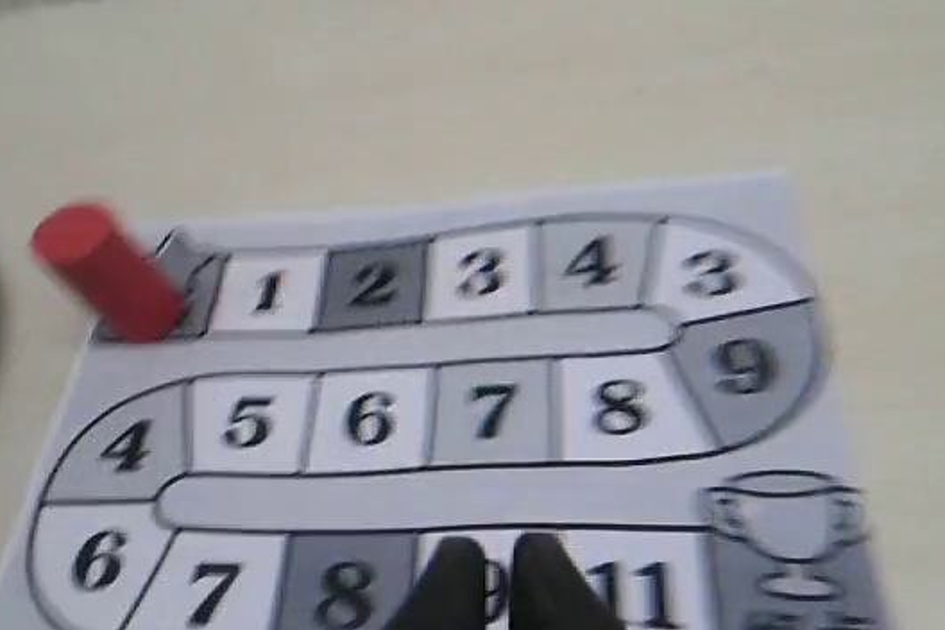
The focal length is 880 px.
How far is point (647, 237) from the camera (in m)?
0.36
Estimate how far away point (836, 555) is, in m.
0.27
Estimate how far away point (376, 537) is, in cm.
30.1
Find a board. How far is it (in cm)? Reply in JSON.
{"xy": [591, 366], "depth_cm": 32.5}
